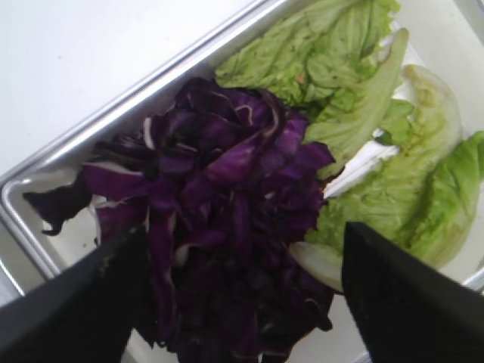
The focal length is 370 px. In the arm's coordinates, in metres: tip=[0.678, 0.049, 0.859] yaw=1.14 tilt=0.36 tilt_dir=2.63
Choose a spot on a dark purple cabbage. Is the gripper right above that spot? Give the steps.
Dark purple cabbage: pixel (234, 227)
Spot straight below the gripper: (241, 226)
Error right in the image ≈ -0.003 m
Error up in the image ≈ 0.000 m
Image right, in the arm's axes = (cos(yaw), sin(yaw)) = (cos(1.14), sin(1.14)) = (0.418, 0.909)
Image up, in the arm's axes = (-sin(yaw), cos(yaw)) = (-0.909, 0.418)
Move = error right * image right + error up * image up = -0.003 * (0.418, 0.909) + 0.000 * (-0.909, 0.418) = (-0.001, -0.003) m
Target = tip + move = (0.678, 0.049) + (-0.001, -0.003) = (0.677, 0.046) m
Distance to move = sqrt((-0.001)^2 + (-0.003)^2) = 0.003 m
Lined up (within 0.02 m)? 0.003 < 0.02, so yes
